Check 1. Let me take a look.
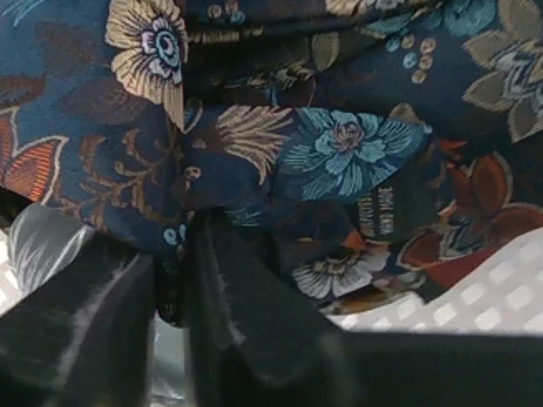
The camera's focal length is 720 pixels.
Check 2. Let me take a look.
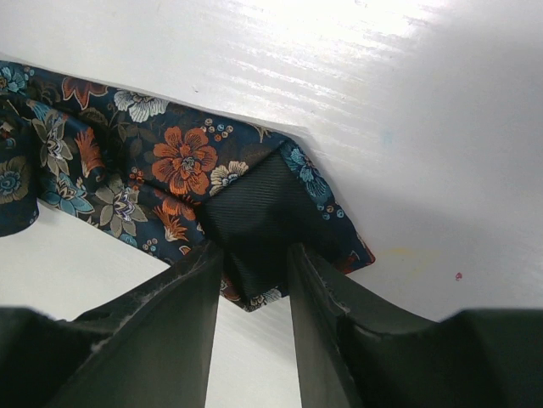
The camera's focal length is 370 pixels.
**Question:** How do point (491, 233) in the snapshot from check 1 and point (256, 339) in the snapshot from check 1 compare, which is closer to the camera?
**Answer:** Point (256, 339) in the snapshot from check 1 is in front.

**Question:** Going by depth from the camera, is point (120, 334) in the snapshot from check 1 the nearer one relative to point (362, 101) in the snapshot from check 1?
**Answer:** yes

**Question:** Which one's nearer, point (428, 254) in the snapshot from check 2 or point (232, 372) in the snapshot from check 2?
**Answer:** The nearer one is point (428, 254) in the snapshot from check 2.

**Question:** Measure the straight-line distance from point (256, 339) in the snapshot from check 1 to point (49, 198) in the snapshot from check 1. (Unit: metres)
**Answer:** roughly 0.049 meters

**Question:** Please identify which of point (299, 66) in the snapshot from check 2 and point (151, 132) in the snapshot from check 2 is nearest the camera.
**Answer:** I'd say point (299, 66) in the snapshot from check 2.

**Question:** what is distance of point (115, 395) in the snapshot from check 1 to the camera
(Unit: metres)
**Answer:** Around 0.076 meters.

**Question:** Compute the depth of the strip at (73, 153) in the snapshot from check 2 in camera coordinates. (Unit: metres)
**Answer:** Around 0.163 meters.

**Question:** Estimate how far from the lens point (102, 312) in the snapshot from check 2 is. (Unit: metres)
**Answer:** Close to 0.073 meters.

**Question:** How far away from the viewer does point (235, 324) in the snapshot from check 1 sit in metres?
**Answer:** It's 0.084 meters away.

